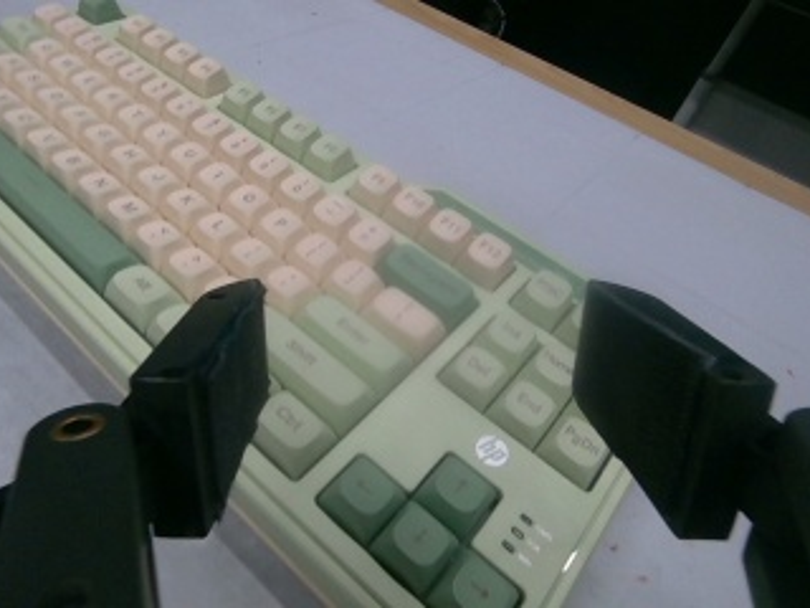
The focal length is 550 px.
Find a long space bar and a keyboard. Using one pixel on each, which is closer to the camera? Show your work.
Long space bar: at (87, 247), depth ≈ 19.0 cm
Keyboard: at (145, 183), depth ≈ 21.6 cm
Comparison: 19.0 < 21.6
Closer to the camera: long space bar
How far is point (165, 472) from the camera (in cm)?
7.3
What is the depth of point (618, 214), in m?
0.320
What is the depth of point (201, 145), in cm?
24.3
